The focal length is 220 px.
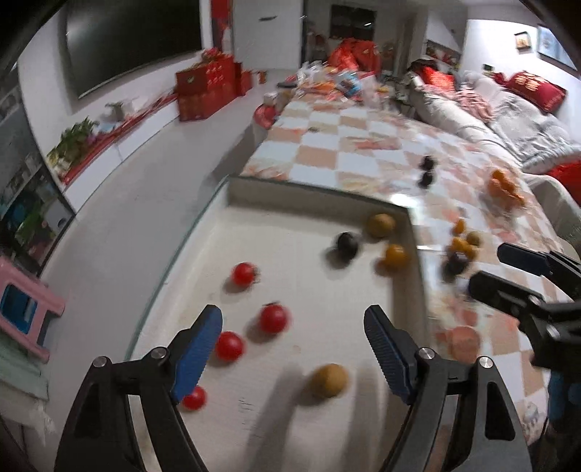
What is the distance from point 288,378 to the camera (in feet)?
0.468

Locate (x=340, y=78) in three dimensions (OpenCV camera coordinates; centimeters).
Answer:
(22.9, -82.0, 83.5)

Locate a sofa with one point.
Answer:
(508, 120)

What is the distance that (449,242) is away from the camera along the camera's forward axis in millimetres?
237

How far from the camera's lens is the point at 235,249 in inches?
8.43

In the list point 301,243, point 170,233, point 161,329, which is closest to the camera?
point 161,329

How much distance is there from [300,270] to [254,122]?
0.933 meters

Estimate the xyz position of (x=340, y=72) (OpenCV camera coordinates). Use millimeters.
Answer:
(250, -920, 884)

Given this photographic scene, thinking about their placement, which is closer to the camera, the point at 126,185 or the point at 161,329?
the point at 161,329

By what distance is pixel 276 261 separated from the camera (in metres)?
0.206

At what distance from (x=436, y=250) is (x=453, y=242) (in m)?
0.026

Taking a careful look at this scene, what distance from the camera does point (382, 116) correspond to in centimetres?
47.4

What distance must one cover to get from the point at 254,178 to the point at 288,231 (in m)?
0.070

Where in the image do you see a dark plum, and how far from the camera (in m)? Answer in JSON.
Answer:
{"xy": [347, 243], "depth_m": 0.197}

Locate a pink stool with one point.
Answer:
(25,312)

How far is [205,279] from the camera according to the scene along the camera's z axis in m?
0.192

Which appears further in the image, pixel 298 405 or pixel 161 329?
pixel 161 329

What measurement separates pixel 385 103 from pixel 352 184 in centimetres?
91.3

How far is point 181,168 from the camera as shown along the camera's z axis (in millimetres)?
1281

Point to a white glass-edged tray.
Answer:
[254, 203]

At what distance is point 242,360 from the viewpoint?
5.89 inches
